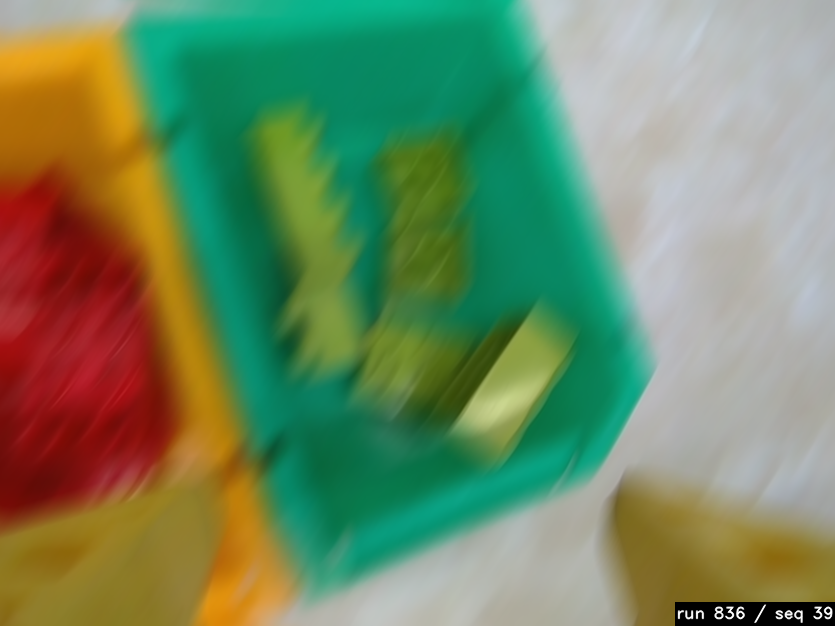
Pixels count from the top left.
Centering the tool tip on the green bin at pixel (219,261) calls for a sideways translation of 0.051 metres left.
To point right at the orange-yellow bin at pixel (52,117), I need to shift 0.106 metres left and 0.059 metres up.
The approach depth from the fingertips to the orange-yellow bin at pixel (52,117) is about 0.089 metres.
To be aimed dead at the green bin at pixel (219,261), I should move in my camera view up.
